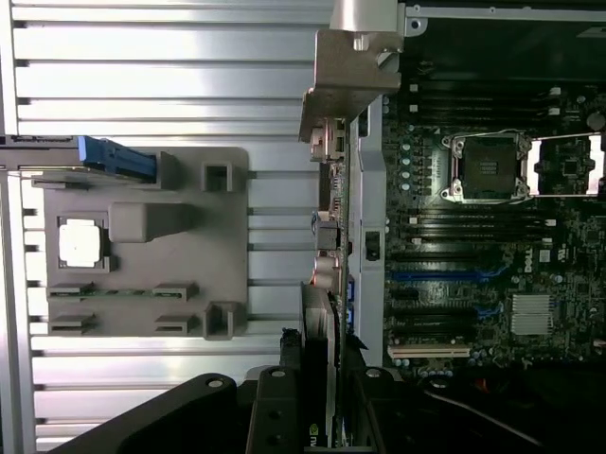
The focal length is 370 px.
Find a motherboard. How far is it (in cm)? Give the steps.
Pixel: (495, 251)
Edge pixels: (494, 85), (494, 366)
Size in pixels = 366 - 85 = 281 px
Actual size ≈ 30.4 cm
Distance = focal length * actual size / size in pixels = 370 * 30.4 / 281 = 40.0 cm
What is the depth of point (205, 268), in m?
0.410
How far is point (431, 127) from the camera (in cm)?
39.1
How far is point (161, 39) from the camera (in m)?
0.397
